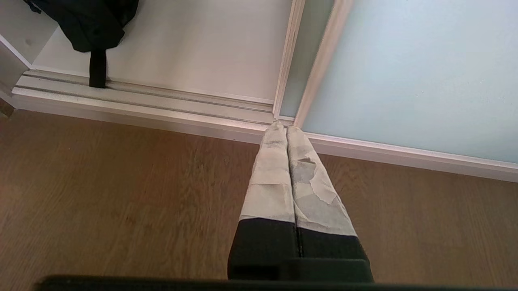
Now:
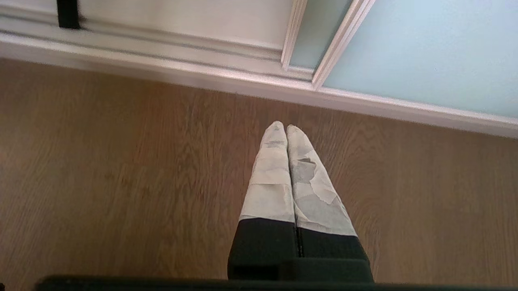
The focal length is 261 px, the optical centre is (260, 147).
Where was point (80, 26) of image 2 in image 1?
[106, 86]
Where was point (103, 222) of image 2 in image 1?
[104, 258]
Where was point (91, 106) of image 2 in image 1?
[105, 151]
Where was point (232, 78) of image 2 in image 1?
[231, 126]
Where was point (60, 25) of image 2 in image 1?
[90, 85]
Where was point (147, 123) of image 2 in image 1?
[154, 166]
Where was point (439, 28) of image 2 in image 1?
[391, 81]
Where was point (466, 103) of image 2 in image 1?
[430, 144]
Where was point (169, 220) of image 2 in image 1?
[168, 257]
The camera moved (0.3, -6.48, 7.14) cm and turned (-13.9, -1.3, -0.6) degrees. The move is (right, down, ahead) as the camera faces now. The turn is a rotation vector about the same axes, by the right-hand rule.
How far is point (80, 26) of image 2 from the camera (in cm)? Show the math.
In image 1: (106, 86)
Lens distortion: small
With the camera's turn undone = (106, 86) rotated by (13.9, 1.3, 0.6) degrees = (101, 13)
Disparity in x = 101 - 80 = 21 px
Pixels from centre = 101 - 260 = -159 px
Depth = (focal length × move right - pixels from centre × move ahead) / disparity = (261 × 0.3 - (-159) × 7.14) / 21 = (78.3 - (-1135.26)) / 21 = 1213.56 / 21 = 57.8 cm
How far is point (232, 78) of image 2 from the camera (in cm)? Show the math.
In image 1: (231, 126)
Lens distortion: small
With the camera's turn undone = (231, 126) rotated by (13.9, 1.3, 0.6) degrees = (236, 60)
Disparity in y = 60 - 78 = -18 px
Pixels from centre = 60 - 147 = -87 px
Depth = (focal length × move down - pixels from centre × move ahead) / disparity = (261 × (-6.48) - (-87) × 7.14) / (-18) = (-1691.28 - (-621.18)) / (-18) = -1070.1 / (-18) = 59.4 cm
